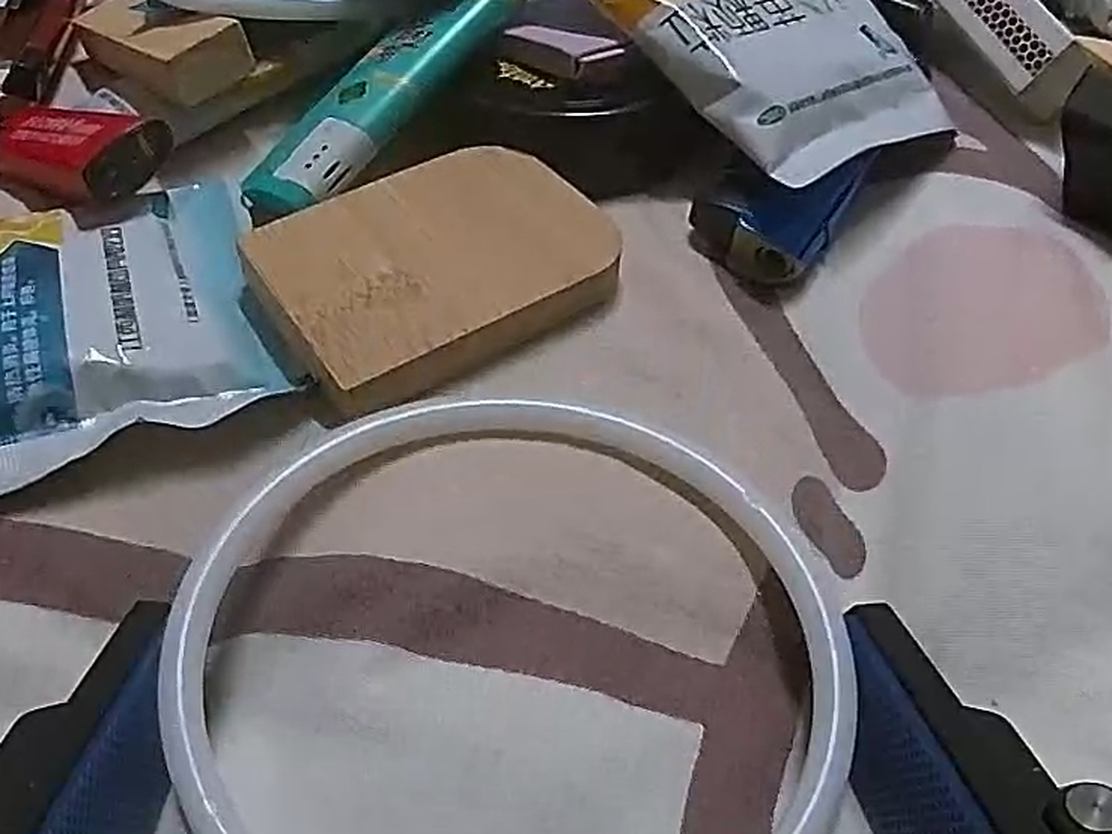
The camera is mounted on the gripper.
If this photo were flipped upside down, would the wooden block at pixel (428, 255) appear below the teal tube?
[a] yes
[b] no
b

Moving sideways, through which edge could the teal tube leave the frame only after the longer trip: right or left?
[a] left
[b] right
b

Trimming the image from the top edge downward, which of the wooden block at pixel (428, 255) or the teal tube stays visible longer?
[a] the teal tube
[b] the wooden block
b

